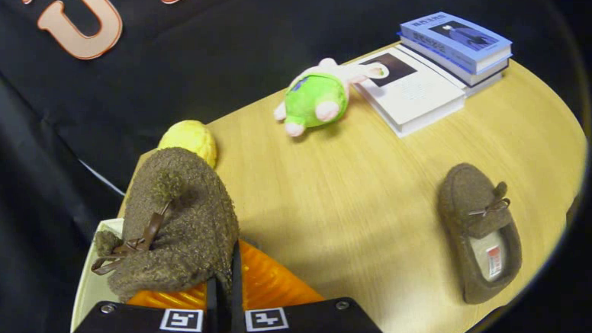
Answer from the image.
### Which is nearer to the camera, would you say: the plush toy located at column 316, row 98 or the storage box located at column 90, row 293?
the storage box

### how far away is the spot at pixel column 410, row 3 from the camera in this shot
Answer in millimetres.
roughly 587 millimetres

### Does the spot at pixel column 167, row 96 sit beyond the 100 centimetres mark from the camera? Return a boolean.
false

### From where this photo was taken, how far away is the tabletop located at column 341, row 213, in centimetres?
roughly 37.2 centimetres

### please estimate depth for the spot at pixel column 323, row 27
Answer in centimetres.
roughly 62.2 centimetres

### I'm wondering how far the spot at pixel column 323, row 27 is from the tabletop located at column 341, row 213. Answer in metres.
roughly 0.590 metres

